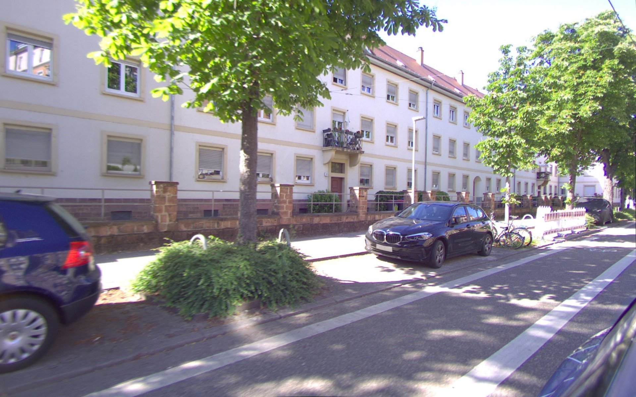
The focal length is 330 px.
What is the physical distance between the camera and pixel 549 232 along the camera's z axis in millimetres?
13547

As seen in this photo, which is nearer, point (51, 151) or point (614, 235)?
point (51, 151)

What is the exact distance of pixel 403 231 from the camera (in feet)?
23.7

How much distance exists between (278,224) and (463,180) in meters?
25.5

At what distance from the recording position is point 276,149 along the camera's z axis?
17290mm

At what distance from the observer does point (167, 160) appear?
1384 centimetres

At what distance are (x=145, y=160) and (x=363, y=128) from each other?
13604 millimetres

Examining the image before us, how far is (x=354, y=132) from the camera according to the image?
20.5 m

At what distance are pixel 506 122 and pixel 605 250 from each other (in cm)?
498

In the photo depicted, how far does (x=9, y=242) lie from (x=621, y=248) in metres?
14.3

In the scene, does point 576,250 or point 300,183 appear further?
point 300,183

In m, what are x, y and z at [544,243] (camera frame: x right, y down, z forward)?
(8.00, 1.63, 11.39)

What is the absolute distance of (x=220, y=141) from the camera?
15.3m

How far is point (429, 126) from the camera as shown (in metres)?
26.9

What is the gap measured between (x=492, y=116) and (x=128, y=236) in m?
11.9

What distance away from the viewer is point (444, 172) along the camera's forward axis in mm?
28468

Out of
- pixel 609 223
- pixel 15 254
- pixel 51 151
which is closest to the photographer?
pixel 15 254

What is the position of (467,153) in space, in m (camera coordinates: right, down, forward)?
(14.73, -3.82, 31.57)

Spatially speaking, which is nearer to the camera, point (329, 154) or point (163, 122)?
point (163, 122)

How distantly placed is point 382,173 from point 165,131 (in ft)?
47.4

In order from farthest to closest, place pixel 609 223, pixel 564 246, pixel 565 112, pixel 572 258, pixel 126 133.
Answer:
pixel 609 223, pixel 565 112, pixel 126 133, pixel 564 246, pixel 572 258

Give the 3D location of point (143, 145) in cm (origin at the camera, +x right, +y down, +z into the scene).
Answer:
(-686, -190, 1323)

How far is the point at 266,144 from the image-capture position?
16.9 m
